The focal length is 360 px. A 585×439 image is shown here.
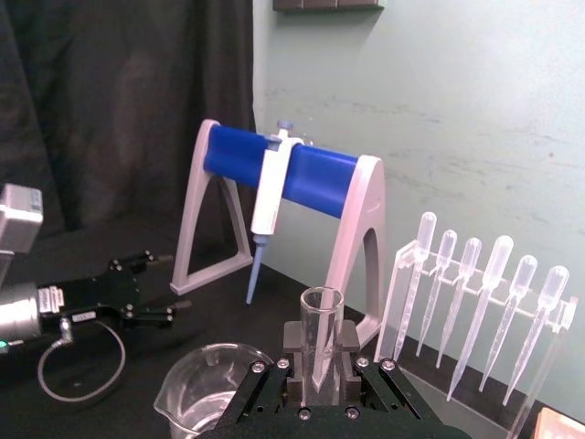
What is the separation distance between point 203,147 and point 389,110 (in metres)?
0.409

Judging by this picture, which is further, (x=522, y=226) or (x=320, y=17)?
(x=320, y=17)

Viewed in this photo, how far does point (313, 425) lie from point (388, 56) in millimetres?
745

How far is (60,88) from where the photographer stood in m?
0.658

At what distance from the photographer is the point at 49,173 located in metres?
0.689

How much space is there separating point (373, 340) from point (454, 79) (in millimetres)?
483

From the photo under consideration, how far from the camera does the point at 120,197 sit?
82.3 cm

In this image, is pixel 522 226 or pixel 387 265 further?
pixel 387 265

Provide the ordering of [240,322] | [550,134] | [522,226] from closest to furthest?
[240,322] → [550,134] → [522,226]

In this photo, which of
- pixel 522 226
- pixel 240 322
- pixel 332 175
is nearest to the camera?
pixel 332 175

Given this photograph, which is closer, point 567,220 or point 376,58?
point 567,220

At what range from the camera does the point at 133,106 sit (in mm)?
765

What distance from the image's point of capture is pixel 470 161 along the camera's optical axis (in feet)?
2.213

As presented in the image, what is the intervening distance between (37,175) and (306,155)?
55.9 centimetres

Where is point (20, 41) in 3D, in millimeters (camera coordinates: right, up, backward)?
(-450, 296, -591)

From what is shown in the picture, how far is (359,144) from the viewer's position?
807 mm

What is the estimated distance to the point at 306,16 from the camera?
79.5 centimetres

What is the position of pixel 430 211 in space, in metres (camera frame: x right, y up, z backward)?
(0.290, 0.018, -0.750)

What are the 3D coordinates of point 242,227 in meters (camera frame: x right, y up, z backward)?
(-0.089, -0.013, -0.650)

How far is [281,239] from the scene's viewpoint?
106.6 centimetres

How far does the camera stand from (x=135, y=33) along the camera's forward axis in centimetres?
71.7

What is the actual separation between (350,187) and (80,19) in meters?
0.611

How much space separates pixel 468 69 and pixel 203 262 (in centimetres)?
59.6
